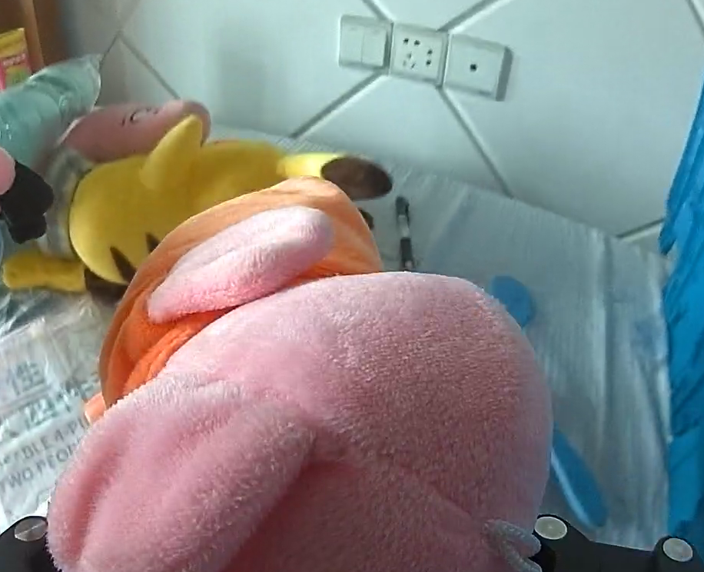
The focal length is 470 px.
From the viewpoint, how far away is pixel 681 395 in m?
0.437

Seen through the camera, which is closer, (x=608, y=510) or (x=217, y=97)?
(x=608, y=510)

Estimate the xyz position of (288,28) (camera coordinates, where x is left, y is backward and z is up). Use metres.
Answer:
(0.098, -0.733, 0.450)

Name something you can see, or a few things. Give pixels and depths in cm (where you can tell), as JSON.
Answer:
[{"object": "orange dress", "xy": [150, 342]}, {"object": "bagged green pillow", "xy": [32, 105]}, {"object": "blue whale-tail toy", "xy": [570, 459]}, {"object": "pen", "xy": [405, 228], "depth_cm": 64.5}, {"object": "yellow plush", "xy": [178, 197]}, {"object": "pink plush", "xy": [140, 121]}]

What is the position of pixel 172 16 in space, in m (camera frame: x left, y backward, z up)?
(0.340, -0.787, 0.547)

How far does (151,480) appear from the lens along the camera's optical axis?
0.204 feet

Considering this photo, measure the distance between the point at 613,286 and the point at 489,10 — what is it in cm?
43.5

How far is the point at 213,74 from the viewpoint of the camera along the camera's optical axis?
847mm

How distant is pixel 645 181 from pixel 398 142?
42.8 centimetres

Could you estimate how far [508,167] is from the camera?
741 mm

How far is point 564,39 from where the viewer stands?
57.5 cm

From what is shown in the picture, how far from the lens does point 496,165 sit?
0.750m

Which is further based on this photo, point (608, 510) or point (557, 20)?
point (557, 20)

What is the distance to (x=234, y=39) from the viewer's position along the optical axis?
783 millimetres

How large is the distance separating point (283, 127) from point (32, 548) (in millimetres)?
882

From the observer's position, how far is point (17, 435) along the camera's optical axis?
0.328 metres

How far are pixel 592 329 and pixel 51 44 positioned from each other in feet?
3.779

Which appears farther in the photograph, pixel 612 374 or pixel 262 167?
pixel 612 374
